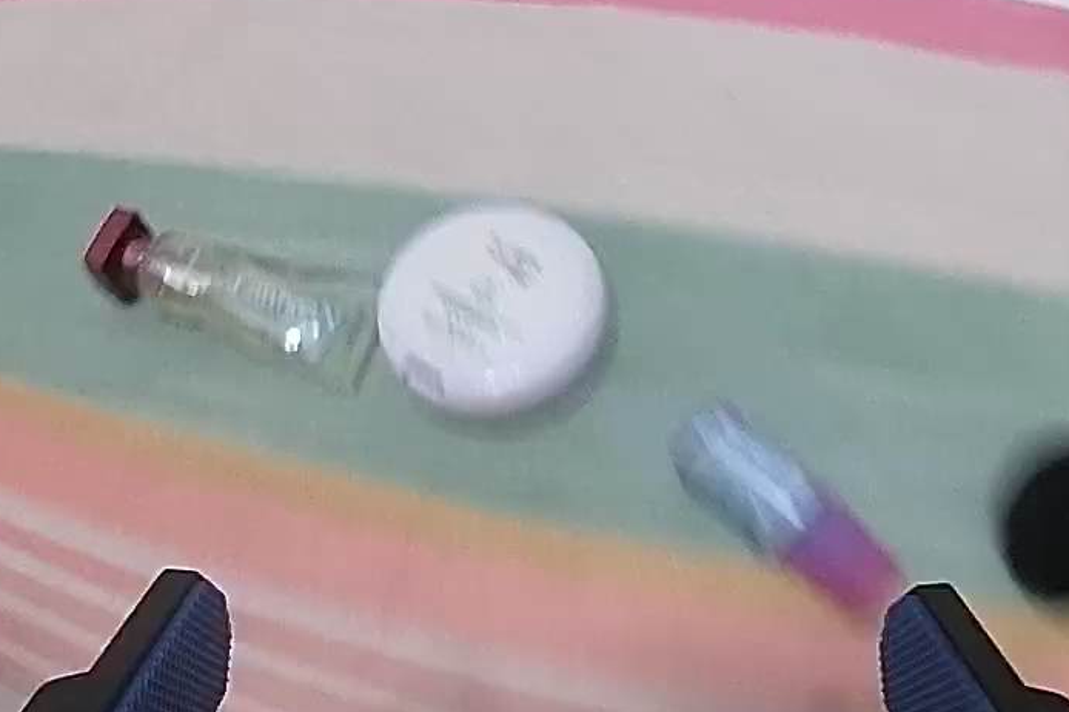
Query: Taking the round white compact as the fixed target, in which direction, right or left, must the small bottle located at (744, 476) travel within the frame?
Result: left
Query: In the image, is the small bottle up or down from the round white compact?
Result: down
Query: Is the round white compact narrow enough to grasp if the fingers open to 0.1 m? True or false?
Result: true
